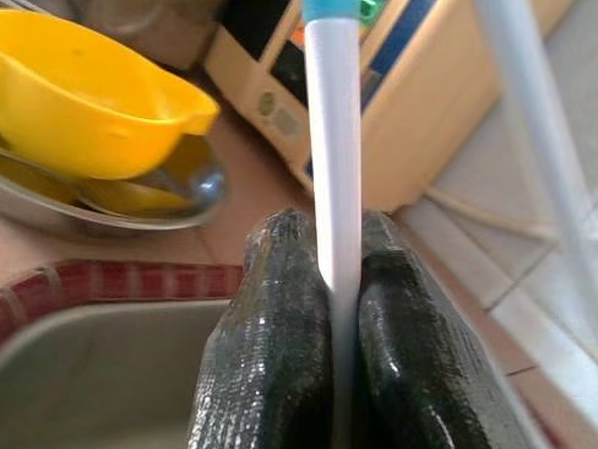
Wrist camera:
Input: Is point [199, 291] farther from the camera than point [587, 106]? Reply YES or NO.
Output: NO.
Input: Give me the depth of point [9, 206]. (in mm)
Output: 197 millimeters.
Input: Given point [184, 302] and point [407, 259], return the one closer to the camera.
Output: Point [407, 259].
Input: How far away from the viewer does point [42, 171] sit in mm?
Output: 217 millimeters.
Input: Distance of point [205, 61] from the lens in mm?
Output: 471 millimeters.
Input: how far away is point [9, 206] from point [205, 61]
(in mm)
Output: 314 millimeters.
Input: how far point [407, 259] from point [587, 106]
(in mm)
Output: 411 millimeters.
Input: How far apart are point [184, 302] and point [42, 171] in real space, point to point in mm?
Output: 94 millimeters.
